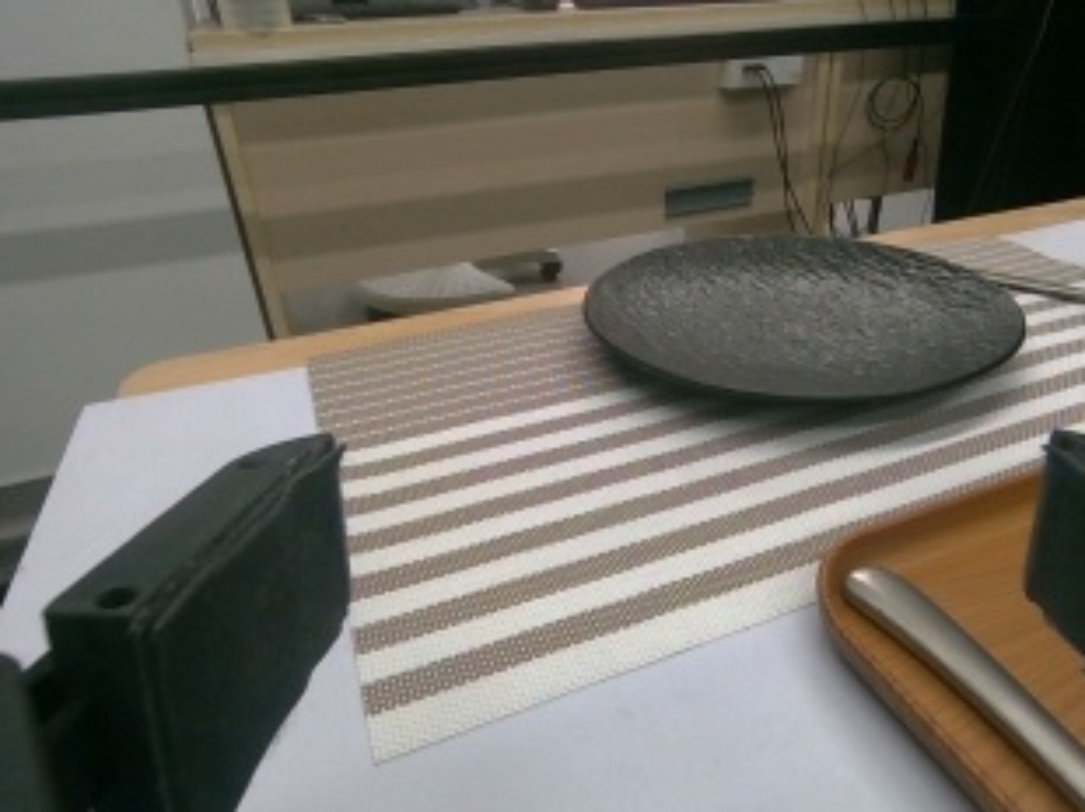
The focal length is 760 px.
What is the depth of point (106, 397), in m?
1.278
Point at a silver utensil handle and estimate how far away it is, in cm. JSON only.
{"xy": [883, 596], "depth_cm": 21.1}
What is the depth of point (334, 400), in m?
0.346
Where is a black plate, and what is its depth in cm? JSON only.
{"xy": [810, 320], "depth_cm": 38.4}
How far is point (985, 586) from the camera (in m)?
0.221
